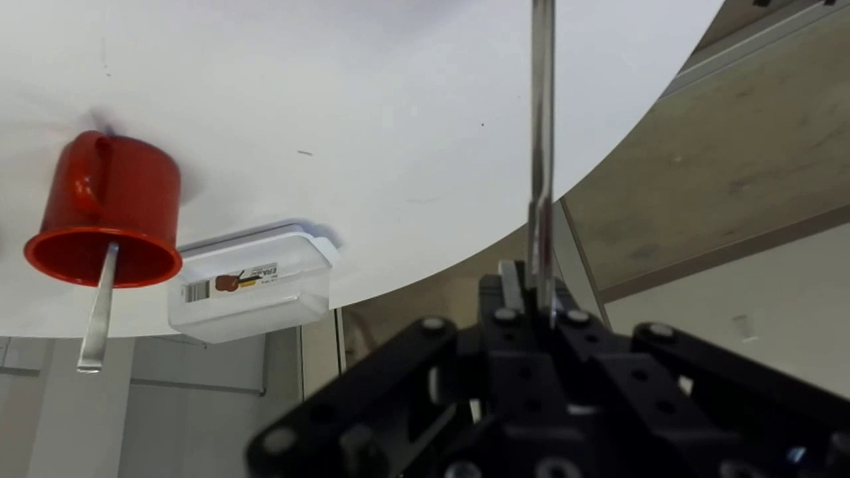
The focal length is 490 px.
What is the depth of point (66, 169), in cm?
31.5
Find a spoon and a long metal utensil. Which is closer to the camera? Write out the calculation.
Spoon: pixel (99, 312), depth ≈ 35.9 cm
Long metal utensil: pixel (542, 133), depth ≈ 14.1 cm
Depths: 14.1 < 35.9
Answer: long metal utensil
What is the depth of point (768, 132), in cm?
166.7
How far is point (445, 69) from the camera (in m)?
0.328
